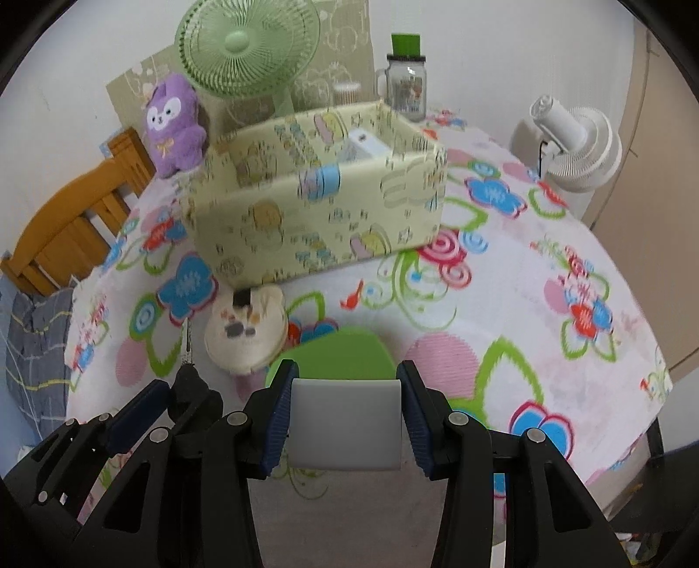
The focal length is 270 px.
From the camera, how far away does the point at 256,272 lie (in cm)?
21.2

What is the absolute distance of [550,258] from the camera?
0.724 ft

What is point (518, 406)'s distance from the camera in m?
0.154

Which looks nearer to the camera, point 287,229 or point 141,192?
point 287,229

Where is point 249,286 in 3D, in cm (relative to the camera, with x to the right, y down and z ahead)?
(-8.6, -1.1, 22.5)

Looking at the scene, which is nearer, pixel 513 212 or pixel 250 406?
pixel 250 406

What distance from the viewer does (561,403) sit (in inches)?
5.80

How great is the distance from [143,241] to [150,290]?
0.123 metres

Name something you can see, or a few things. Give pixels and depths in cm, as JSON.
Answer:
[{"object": "white block", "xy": [345, 420], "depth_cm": 9.6}]

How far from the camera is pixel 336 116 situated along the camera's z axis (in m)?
0.248

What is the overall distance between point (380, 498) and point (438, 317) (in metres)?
0.139

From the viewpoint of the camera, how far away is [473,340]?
18.7cm

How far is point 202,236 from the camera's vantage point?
16.6cm

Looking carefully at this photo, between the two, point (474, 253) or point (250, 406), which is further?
point (474, 253)

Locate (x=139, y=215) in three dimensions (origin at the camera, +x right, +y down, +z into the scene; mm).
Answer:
(-380, -154, 365)

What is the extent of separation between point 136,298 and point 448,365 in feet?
1.112

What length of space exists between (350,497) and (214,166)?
0.987 ft

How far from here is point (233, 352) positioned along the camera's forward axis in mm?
192
